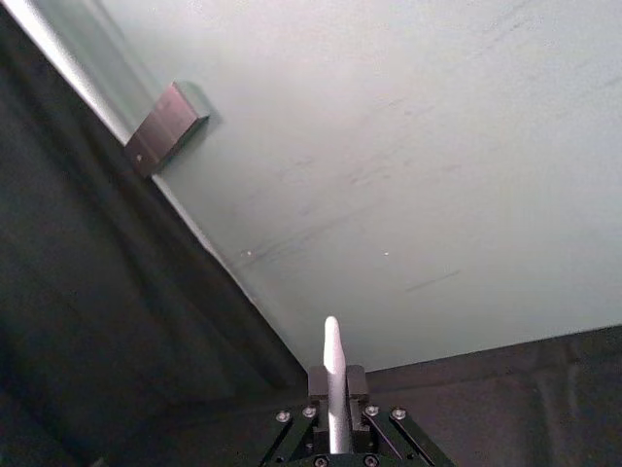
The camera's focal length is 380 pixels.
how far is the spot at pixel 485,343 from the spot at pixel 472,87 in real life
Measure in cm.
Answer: 48.9 cm
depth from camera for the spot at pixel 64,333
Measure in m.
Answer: 0.818 m
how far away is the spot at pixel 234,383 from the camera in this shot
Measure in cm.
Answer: 97.5 cm
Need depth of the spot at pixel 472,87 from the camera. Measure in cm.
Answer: 57.0 cm
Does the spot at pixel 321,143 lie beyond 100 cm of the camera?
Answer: No
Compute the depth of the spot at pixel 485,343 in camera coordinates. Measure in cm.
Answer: 75.8 cm
